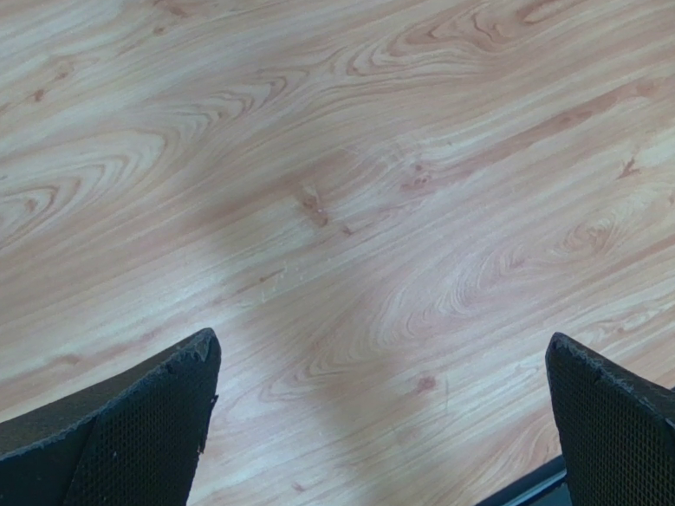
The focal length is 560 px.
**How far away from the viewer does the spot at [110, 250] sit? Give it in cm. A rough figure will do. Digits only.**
43

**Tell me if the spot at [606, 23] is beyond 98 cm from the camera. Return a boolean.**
False

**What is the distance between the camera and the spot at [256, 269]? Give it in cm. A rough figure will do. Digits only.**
44

